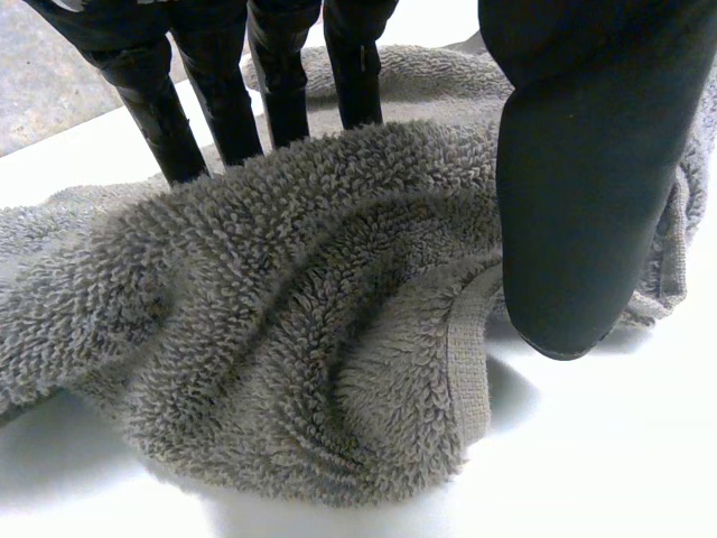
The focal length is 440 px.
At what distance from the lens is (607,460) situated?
0.459 ft

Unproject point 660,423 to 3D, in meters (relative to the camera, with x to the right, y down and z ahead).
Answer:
(0.100, 0.050, 0.145)

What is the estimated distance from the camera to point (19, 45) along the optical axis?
0.55 metres

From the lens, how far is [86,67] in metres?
0.60

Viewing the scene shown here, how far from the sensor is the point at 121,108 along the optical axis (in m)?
0.63

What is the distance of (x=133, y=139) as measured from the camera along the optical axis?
53.2 cm

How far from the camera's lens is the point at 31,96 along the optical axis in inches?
22.56

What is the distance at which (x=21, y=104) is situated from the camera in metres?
0.57

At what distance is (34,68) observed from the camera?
56.5 cm

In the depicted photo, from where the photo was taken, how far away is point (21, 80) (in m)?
0.56

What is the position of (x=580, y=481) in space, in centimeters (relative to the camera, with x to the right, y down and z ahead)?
(6.9, 6.5, 13.6)
